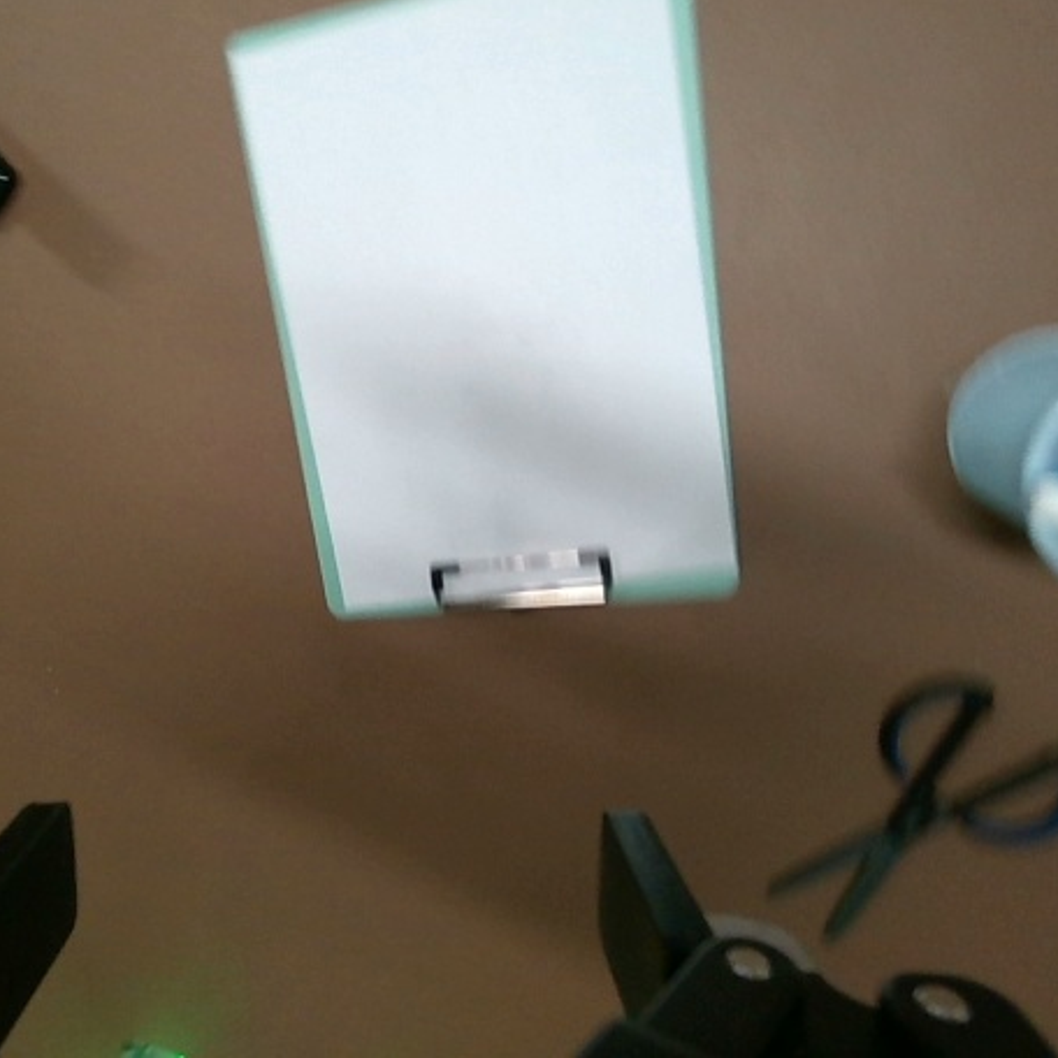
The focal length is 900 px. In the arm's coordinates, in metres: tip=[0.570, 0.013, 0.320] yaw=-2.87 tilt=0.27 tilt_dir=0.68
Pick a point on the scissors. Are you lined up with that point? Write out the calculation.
Scissors: at (1056, 766)
Spot straight below the gripper: (528, 485)
Offset right in the image ≈ 0.260 m
Offset up in the image ≈ -0.132 m
Image right, in the arm's axes = (cos(yaw), sin(yaw)) = (cos(-2.87), sin(-2.87)) = (-0.963, -0.268)
Image up, in the arm's axes = (-sin(yaw), cos(yaw)) = (0.268, -0.963)
Move = offset right × image right + offset up × image up = 0.260 × (-0.963, -0.268) + (-0.132) × (0.268, -0.963) = (-0.286, 0.057) m
Target = tip + move = (0.570, 0.013) + (-0.286, 0.057) = (0.284, 0.070) m
Distance to move = √((-0.286)² + 0.057²) = 0.292 m
Lined up (within 0.02 m)? 0.292 ≥ 0.02, so no
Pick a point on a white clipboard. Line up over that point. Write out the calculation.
White clipboard: at (479, 175)
Spot straight below the gripper: (528, 485)
Offset right in the image ≈ -0.026 m
Offset up in the image ≈ 0.154 m
Image right, in the arm's axes = (cos(yaw), sin(yaw)) = (cos(-2.87), sin(-2.87)) = (-0.963, -0.268)
Image up, in the arm's axes = (-sin(yaw), cos(yaw)) = (0.268, -0.963)
Move = offset right × image right + offset up × image up = -0.026 × (-0.963, -0.268) + 0.154 × (0.268, -0.963) = (0.066, -0.141) m
Target = tip + move = (0.570, 0.013) + (0.066, -0.141) = (0.636, -0.128) m
Distance to move = √(0.066² + (-0.141)²) = 0.156 m
Lined up before moving (within 0.02 m)? 0.156 ≥ 0.02, so no
